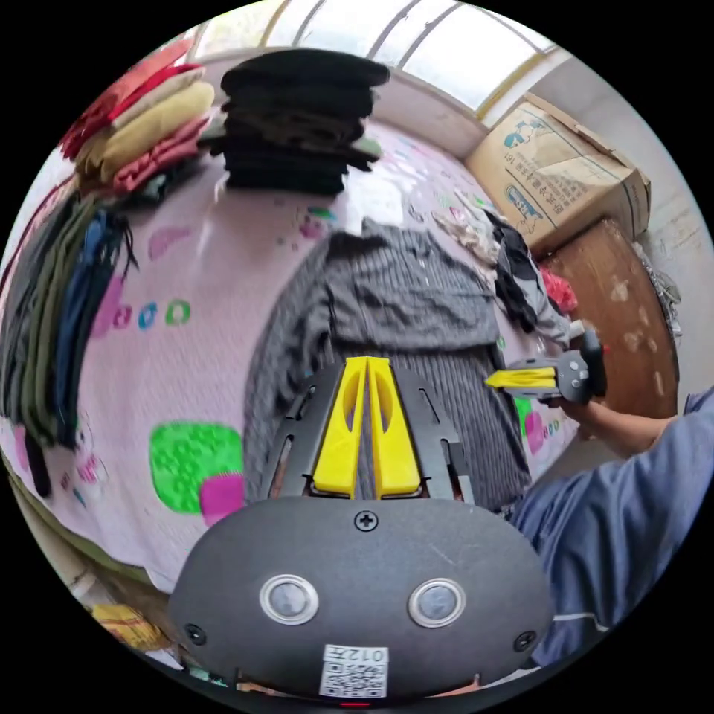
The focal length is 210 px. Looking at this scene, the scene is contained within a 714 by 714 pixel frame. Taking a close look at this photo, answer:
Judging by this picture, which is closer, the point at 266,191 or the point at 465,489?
the point at 465,489

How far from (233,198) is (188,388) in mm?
432

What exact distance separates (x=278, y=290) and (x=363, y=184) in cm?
50.3

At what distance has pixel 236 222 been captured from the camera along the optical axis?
334mm

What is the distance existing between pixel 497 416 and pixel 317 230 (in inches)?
23.56

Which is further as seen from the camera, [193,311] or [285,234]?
[285,234]

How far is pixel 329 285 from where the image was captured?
1.120ft

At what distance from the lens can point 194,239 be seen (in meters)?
0.290

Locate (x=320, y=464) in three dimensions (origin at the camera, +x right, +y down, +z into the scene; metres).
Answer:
(-0.014, 0.035, 0.067)

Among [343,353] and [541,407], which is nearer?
[343,353]

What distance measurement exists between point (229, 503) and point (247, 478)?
5.0 cm

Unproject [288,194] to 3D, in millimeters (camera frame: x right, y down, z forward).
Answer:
(-182, -414, 402)

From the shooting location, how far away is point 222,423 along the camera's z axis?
0.248 metres

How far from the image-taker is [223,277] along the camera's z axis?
0.299 meters

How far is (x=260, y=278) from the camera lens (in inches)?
12.84

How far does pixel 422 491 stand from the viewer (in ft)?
0.203

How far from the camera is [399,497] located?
2.41 inches

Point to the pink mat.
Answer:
(149, 357)
